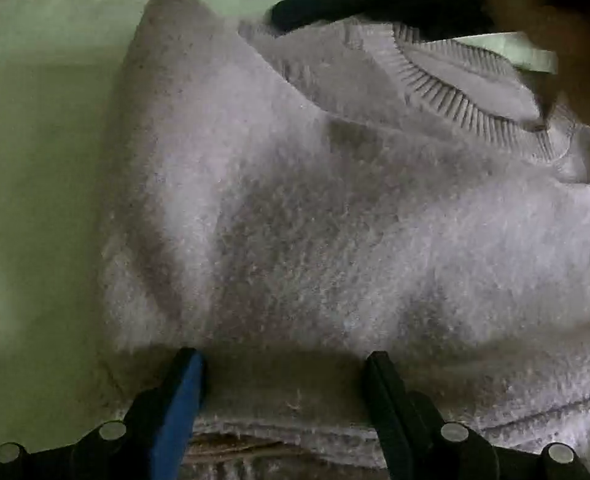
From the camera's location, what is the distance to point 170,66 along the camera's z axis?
139 millimetres

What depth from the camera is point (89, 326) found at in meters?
0.12

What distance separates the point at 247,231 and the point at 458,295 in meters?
0.09

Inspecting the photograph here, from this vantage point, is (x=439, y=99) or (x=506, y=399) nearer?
(x=506, y=399)

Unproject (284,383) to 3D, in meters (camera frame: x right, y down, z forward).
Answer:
(-0.003, 0.046, 0.115)

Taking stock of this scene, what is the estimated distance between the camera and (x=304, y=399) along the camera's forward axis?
11.2 cm

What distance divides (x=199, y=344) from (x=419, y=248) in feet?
0.31

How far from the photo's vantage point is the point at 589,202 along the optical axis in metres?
0.18

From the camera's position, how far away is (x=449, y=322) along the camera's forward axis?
0.14 meters

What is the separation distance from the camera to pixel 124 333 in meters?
0.12

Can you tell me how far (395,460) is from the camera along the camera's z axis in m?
0.08

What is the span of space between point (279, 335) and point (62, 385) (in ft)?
0.28

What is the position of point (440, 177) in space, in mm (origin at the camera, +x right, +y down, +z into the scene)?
(67, -29, 162)

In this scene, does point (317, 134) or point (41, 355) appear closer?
point (41, 355)

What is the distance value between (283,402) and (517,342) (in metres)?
0.11

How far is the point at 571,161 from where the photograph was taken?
19.9 cm

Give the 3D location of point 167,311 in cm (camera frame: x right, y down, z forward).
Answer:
(-4.4, 2.4, 12.2)

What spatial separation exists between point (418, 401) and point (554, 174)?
180 millimetres

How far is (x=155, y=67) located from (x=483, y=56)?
0.723 feet

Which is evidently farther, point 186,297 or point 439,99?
point 439,99

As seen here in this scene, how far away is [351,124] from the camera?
0.17 meters
